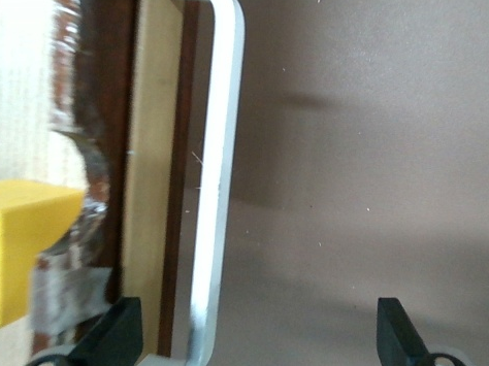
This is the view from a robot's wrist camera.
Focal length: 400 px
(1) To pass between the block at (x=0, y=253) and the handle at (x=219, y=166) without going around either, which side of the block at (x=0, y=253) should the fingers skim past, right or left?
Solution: right
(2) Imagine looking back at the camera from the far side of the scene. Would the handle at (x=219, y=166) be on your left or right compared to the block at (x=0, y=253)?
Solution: left
